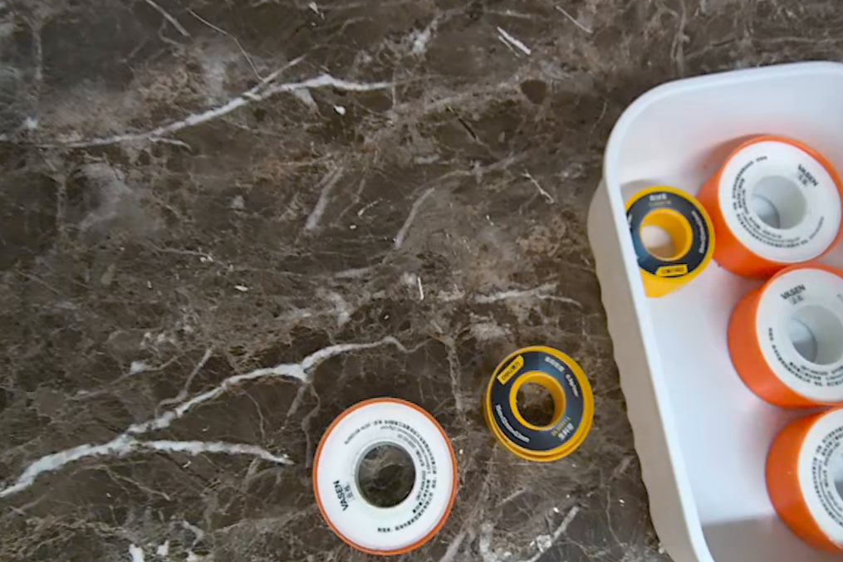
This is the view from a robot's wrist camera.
> Teleop here, how wide is the white-and-orange spool @ x=774, y=193 so I can set the jaws?
Probably around 7.7 cm.
